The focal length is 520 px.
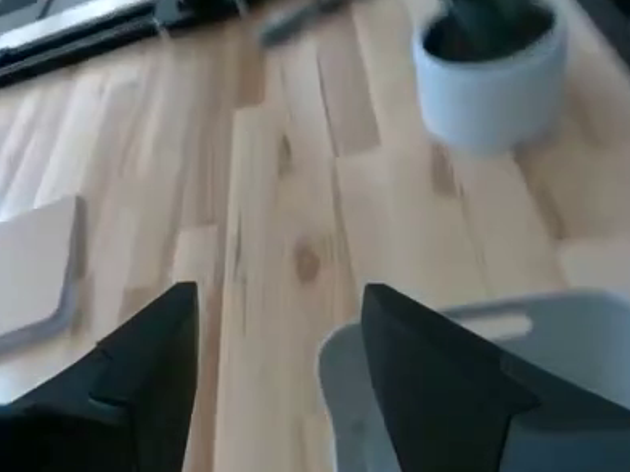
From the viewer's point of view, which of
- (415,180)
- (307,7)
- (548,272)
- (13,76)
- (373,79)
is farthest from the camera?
(13,76)

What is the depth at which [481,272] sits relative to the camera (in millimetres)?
346

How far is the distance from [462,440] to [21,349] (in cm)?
42.4

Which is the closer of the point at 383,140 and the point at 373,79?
the point at 383,140

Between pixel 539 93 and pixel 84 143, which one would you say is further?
pixel 84 143

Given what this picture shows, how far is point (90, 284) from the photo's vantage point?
424mm

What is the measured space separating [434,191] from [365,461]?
0.636ft

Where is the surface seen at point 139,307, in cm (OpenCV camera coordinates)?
(-13.9, 5.6, 39.7)

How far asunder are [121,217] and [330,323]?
233mm

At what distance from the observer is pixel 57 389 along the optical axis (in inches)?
2.38

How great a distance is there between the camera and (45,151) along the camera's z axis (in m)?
0.57

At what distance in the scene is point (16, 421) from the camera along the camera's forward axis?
0.03 meters

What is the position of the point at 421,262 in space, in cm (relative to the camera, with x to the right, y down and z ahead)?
(7.0, 1.7, 36.0)

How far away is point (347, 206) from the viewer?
1.329ft

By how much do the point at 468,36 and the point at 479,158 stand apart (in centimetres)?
8.7

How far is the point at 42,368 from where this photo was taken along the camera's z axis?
1.259 feet

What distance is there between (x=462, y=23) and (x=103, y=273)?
0.34 m

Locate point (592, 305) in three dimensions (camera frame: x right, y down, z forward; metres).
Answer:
(0.126, 0.032, 0.259)

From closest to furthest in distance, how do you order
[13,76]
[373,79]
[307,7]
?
[373,79] < [307,7] < [13,76]

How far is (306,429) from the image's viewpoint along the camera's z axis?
31.2 cm

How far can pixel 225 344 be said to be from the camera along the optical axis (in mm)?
359

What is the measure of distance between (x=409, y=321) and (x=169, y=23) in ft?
2.11

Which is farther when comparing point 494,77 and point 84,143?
point 84,143
